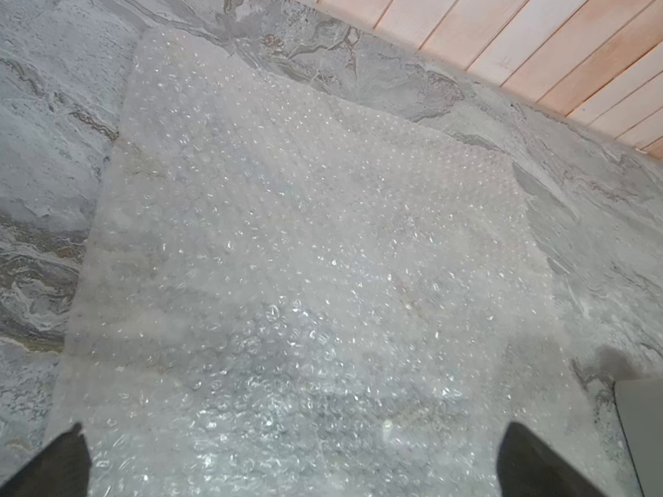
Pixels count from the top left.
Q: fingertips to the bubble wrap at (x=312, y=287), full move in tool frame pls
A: right: 13 mm; down: 86 mm; forward: 166 mm
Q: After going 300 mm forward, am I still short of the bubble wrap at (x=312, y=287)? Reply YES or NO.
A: NO
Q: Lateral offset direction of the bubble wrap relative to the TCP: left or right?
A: right
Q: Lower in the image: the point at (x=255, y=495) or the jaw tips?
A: the point at (x=255, y=495)
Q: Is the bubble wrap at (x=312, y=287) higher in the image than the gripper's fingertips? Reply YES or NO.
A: YES
